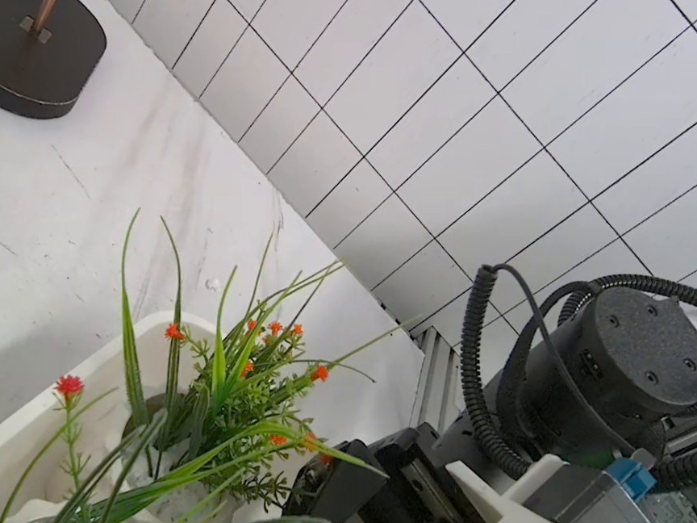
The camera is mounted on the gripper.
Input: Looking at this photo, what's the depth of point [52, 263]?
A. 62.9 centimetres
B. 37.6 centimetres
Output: B
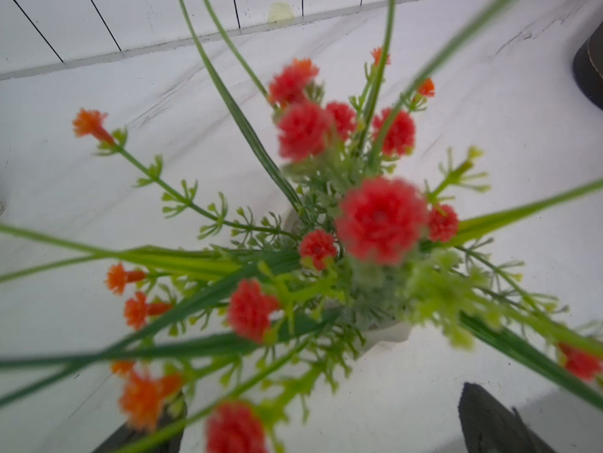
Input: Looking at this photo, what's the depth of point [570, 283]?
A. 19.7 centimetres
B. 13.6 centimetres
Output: A
